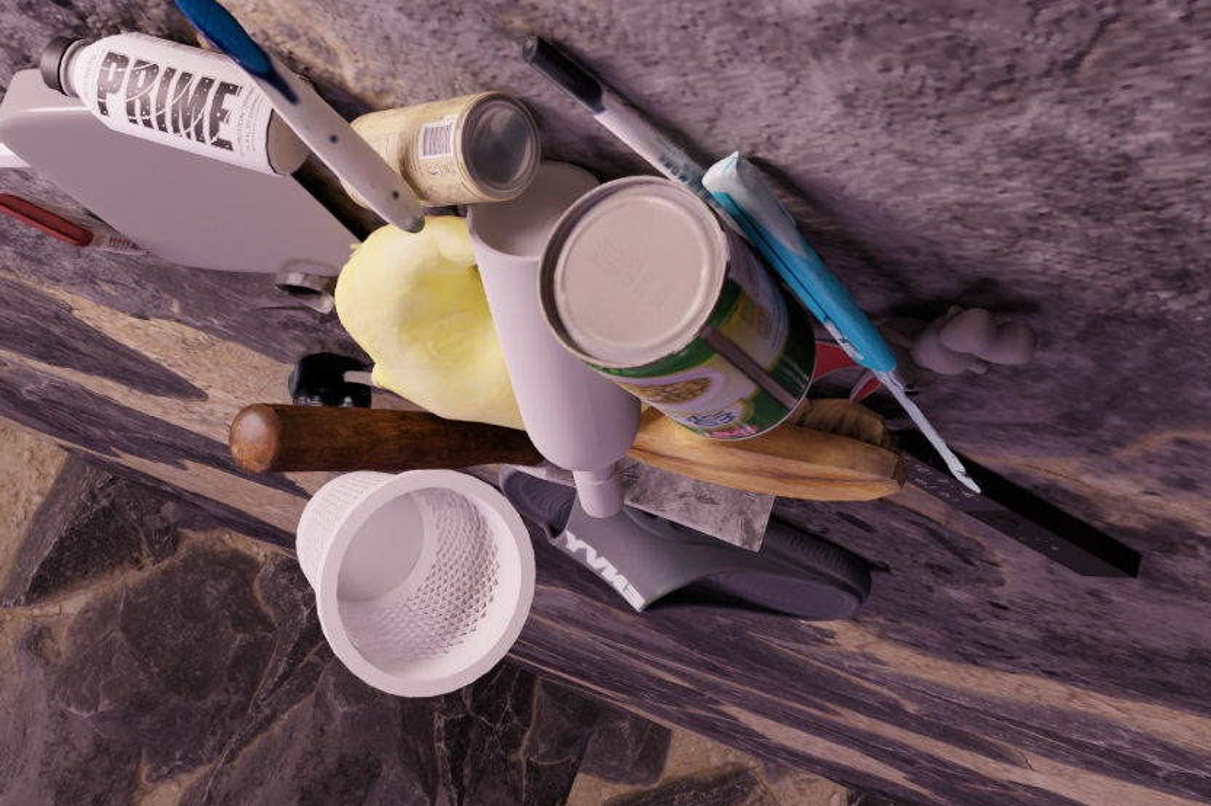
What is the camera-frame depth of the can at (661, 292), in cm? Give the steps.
Edge pixels: (557, 221), (809, 390)
Real span across the line of sight ~ 10.9 cm
Span in the image = sqrt((809 - 557)**2 + (390 - 221)**2) = 303 px
Focal length ~ 1340 px
Distance from the camera = focal length * real span / span in the image = 1340 * 10.9 / 303 = 48.2 cm
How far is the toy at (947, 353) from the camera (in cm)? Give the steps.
Edge pixels: (895, 372), (1036, 335)
Real span across the line of sight ~ 5.5 cm
Span in the image = sqrt((1036 - 895)**2 + (372 - 335)**2) = 146 px
Distance from the camera = focal length * real span / span in the image = 1340 * 5.5 / 146 = 50.5 cm
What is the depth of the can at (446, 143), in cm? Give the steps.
Edge pixels: (377, 153), (537, 124)
Real span across the line of sight ~ 6.0 cm
Span in the image = sqrt((537 - 377)**2 + (153 - 124)**2) = 163 px
Distance from the camera = focal length * real span / span in the image = 1340 * 6.0 / 163 = 49.3 cm
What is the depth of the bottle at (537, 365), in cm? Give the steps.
Edge pixels: (539, 166), (609, 518)
Real span across the line of sight ~ 15.1 cm
Span in the image = sqrt((609 - 539)**2 + (518 - 166)**2) = 359 px
Distance from the camera = focal length * real span / span in the image = 1340 * 15.1 / 359 = 56.4 cm
